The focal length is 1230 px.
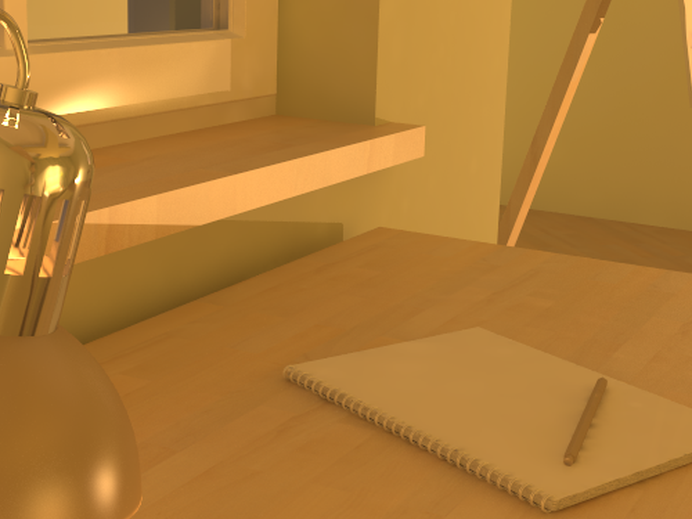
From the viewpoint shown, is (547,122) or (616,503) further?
(547,122)

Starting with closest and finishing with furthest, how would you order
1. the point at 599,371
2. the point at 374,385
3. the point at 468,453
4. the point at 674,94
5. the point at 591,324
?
1. the point at 468,453
2. the point at 374,385
3. the point at 599,371
4. the point at 591,324
5. the point at 674,94

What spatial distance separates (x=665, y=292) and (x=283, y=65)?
0.61 metres

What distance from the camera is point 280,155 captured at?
1.32m

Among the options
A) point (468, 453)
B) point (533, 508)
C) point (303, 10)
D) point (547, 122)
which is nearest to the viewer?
point (533, 508)

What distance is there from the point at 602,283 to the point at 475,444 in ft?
1.66

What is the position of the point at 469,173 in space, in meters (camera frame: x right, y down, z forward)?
(0.19, -0.13, 1.87)

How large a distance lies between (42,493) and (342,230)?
116 cm

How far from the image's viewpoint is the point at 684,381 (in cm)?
101

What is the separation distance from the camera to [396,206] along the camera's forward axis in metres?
1.65

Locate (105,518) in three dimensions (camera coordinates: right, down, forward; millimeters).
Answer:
(-74, 80, 392)

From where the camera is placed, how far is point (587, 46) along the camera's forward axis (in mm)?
3491

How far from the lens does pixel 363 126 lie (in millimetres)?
1553

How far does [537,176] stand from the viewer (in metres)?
3.70

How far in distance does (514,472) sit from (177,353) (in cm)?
36

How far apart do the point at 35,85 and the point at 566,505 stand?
69cm

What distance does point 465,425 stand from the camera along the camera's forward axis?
884mm

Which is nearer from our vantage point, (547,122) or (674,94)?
(547,122)

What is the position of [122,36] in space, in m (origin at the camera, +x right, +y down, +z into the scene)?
(-0.24, -0.24, 1.33)

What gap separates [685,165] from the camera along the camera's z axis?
4824mm

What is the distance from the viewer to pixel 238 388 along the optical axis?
3.20 feet

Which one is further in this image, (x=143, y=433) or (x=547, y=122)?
(x=547, y=122)

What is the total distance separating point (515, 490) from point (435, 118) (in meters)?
0.99
